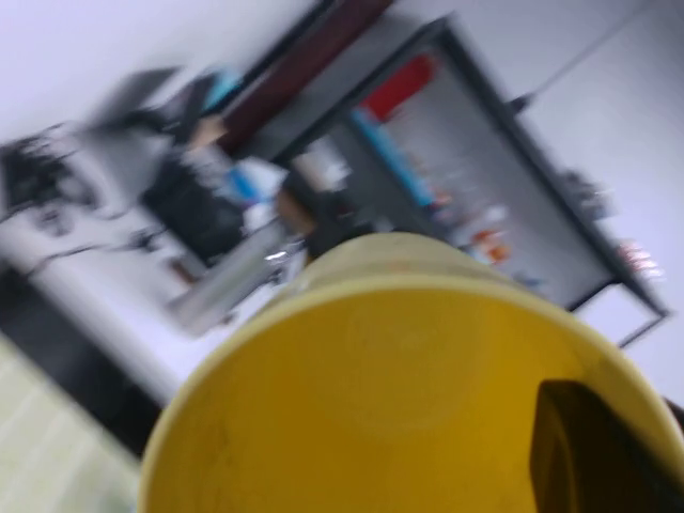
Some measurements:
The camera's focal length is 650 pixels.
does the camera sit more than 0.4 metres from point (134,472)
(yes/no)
Yes.
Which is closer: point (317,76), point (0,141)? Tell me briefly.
The nearer one is point (0,141).
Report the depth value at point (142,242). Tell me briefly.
1.33 metres or so.
